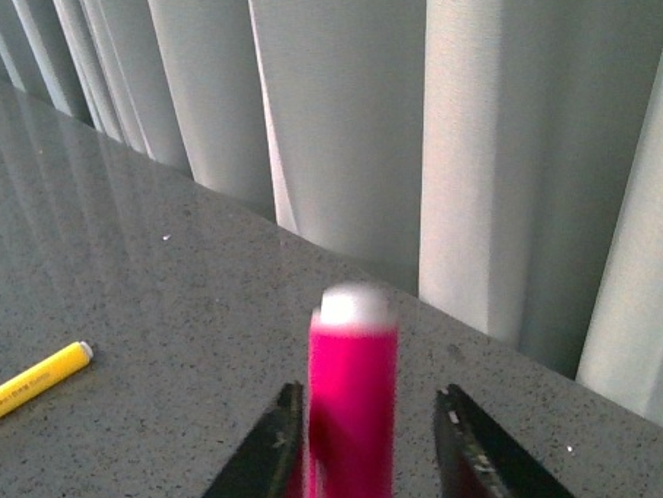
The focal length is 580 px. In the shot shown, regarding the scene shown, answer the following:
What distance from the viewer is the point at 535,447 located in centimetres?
30.2

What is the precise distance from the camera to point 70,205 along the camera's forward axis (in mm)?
548

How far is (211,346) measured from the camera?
37.0 centimetres

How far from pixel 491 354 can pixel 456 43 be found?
0.189m

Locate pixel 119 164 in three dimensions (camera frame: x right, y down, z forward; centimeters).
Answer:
(-22.7, -9.0, 61.7)

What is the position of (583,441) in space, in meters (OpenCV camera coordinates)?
(0.131, 0.100, 0.302)

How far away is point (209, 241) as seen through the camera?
47.4 cm

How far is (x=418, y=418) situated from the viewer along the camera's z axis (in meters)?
0.323

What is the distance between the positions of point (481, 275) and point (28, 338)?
304 millimetres

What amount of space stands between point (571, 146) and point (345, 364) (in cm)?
26.3

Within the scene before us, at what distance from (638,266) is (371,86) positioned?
189 mm

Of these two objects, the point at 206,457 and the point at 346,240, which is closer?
the point at 206,457

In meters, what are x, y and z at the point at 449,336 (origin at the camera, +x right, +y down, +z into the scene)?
(0.076, 0.057, 0.381)

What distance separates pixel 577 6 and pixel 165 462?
30.0 centimetres

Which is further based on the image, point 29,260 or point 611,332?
point 29,260

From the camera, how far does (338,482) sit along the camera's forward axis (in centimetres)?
9.4

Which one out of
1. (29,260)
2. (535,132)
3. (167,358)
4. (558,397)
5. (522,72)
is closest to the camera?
(522,72)

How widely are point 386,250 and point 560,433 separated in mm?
184

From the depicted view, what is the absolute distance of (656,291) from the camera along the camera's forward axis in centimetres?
26.7

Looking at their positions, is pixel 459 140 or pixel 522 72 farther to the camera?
pixel 459 140

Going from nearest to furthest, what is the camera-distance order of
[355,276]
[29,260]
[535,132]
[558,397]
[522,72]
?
1. [522,72]
2. [535,132]
3. [558,397]
4. [355,276]
5. [29,260]

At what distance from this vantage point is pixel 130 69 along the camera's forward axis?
535mm

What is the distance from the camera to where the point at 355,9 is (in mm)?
344
